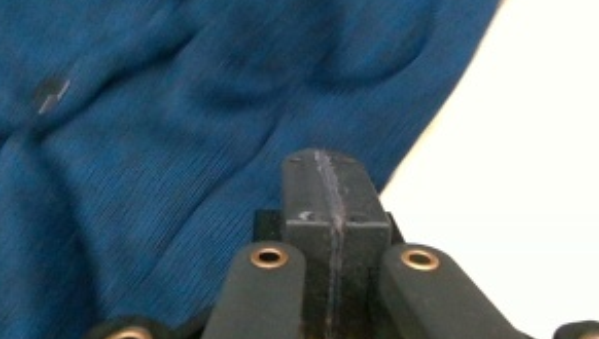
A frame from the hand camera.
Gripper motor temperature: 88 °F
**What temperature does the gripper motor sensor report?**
The gripper motor sensor reports 88 °F.

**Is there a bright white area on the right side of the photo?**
Yes, there is

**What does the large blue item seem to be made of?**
Knitted or woven fabric

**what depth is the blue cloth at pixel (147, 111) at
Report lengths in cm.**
~16.0 cm

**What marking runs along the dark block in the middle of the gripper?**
A pale, scuffed line runs lengthwise down the middle of it.

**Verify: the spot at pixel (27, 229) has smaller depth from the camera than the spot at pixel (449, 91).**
yes

